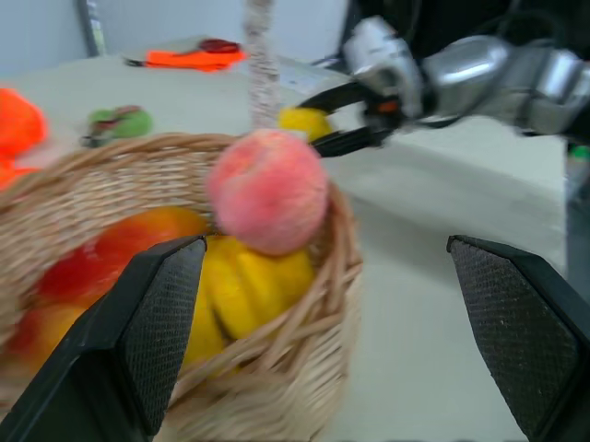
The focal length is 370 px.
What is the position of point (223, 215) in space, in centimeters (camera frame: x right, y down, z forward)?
(-3.5, -0.4, 17.9)

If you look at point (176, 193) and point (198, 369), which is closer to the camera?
point (198, 369)

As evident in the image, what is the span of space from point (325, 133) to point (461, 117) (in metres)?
0.120

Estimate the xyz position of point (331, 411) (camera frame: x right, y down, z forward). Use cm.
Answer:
(1.9, 10.1, 19.4)

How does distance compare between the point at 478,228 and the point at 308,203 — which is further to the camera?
the point at 478,228

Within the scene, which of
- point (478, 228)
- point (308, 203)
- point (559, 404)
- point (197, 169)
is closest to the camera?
point (559, 404)

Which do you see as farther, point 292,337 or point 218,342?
point 218,342

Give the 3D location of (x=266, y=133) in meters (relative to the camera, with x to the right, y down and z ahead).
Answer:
(-0.014, -0.046, 0.185)

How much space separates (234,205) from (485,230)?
28.8 cm

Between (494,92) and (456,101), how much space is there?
1.27 inches

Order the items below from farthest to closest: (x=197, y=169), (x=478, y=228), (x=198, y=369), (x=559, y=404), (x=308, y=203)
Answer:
1. (x=478, y=228)
2. (x=197, y=169)
3. (x=308, y=203)
4. (x=198, y=369)
5. (x=559, y=404)

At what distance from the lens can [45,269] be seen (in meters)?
0.218

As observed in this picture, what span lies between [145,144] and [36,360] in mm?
141

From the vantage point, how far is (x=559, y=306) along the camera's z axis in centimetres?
6.2

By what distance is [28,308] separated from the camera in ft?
0.658

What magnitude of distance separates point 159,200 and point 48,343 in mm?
122

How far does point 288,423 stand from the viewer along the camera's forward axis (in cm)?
14.6

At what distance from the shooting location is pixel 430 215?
369 millimetres

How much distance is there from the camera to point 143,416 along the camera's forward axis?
65 millimetres

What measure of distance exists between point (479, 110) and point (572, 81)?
6.8cm

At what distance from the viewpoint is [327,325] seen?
13.3 cm

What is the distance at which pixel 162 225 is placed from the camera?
24.7 centimetres

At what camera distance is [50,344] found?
170mm
